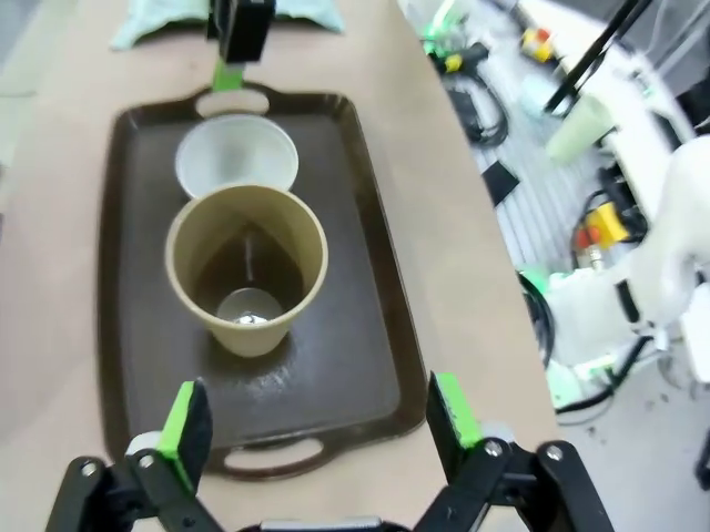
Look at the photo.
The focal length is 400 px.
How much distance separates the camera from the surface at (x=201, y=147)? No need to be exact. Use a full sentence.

From where the picture was taken, the surface at (x=201, y=147) is about 0.37 m away.

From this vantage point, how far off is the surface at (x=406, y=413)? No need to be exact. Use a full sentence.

In this image, the depth of the surface at (x=406, y=413) is roughly 0.35 m.

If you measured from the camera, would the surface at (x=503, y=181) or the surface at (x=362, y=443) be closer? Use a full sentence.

The nearer to the camera, of the surface at (x=503, y=181) and the surface at (x=362, y=443), is the surface at (x=362, y=443).

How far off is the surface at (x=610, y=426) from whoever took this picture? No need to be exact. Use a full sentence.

The surface at (x=610, y=426) has a depth from the camera of 1.43 m.

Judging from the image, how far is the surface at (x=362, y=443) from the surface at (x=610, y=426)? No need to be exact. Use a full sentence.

The 3D distance between the surface at (x=362, y=443) and the surface at (x=610, y=426) comes to 1.69 m.

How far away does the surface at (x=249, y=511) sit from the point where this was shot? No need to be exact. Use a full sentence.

The surface at (x=249, y=511) sits 0.30 m from the camera.

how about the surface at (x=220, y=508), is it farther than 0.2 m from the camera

Yes

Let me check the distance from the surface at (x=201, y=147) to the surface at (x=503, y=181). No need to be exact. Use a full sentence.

The surface at (x=201, y=147) and the surface at (x=503, y=181) are 0.53 m apart.

